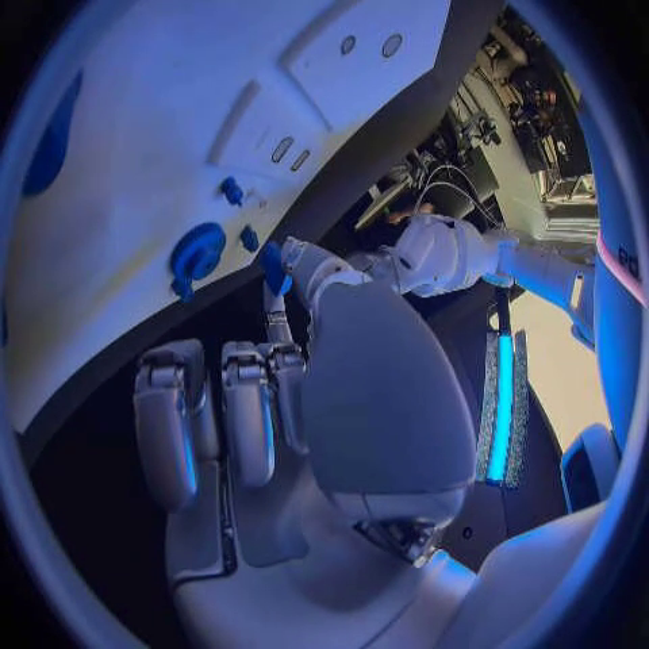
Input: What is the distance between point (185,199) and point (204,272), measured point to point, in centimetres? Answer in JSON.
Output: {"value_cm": 7.5}
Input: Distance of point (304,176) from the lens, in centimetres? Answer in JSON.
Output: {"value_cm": 19.7}
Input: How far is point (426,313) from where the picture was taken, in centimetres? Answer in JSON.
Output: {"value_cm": 256.2}
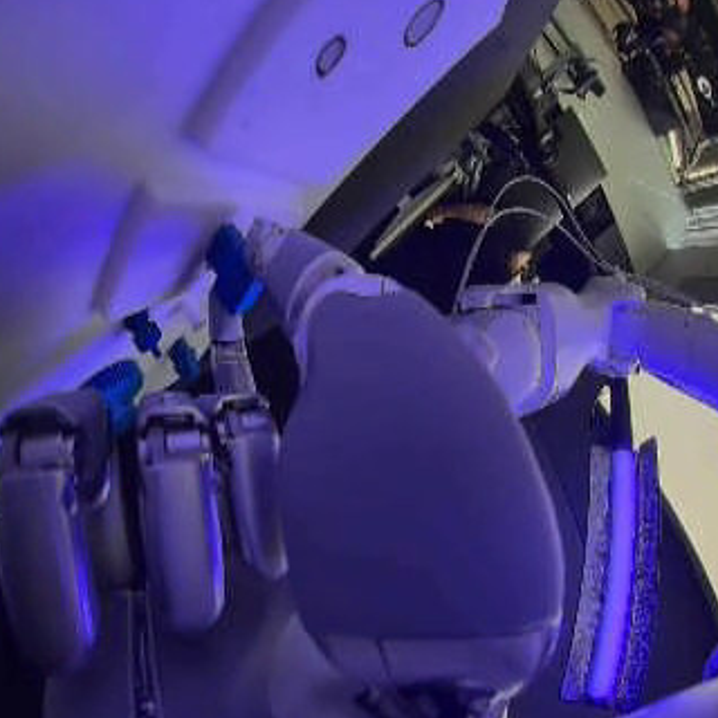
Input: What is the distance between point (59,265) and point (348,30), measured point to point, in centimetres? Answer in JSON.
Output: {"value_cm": 10.4}
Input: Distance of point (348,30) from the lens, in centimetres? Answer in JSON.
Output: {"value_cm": 7.3}
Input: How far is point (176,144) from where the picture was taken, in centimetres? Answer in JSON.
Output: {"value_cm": 6.6}
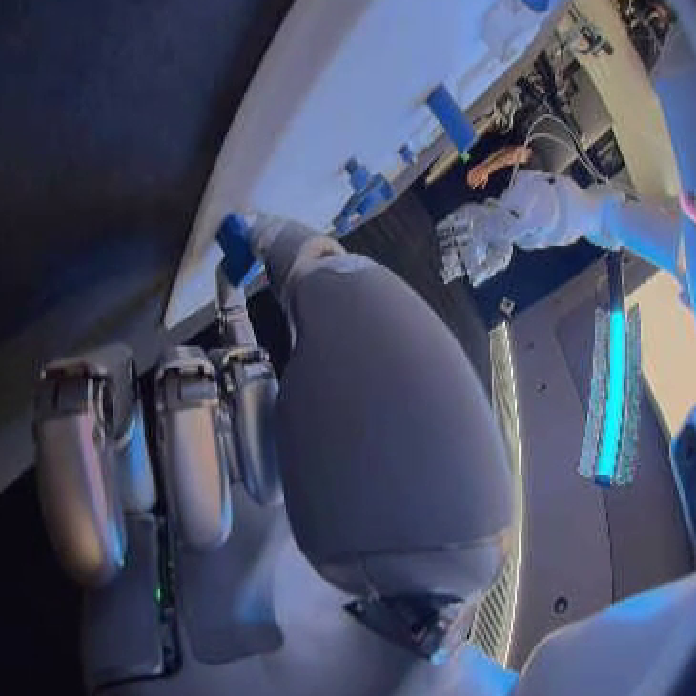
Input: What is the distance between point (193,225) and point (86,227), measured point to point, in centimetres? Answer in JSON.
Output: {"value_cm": 5.3}
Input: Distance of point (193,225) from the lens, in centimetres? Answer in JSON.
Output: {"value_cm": 10.1}
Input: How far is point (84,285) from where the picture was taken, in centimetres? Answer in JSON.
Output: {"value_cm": 6.7}
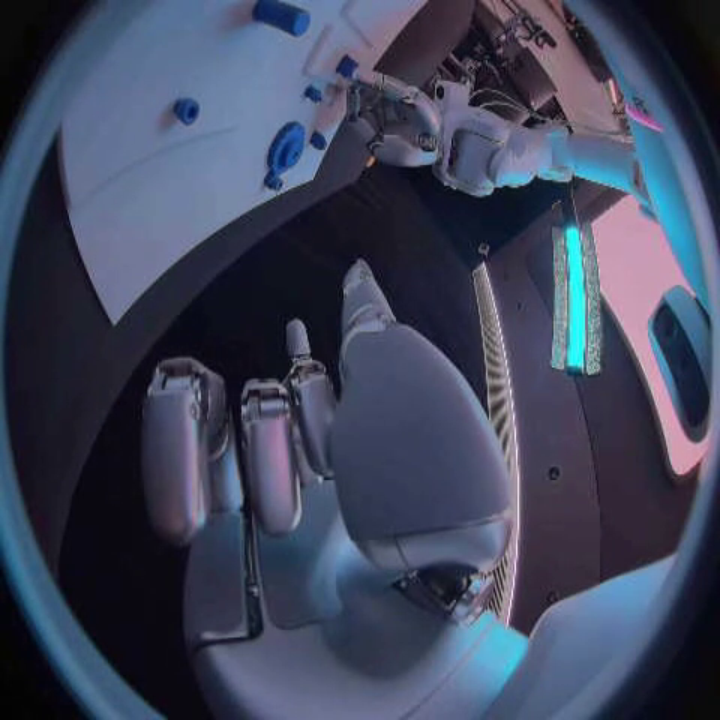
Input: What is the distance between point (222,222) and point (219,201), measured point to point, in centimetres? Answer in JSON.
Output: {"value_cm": 3.4}
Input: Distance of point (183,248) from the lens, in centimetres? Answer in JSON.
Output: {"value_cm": 16.1}
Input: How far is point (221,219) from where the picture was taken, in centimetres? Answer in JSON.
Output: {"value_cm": 19.4}
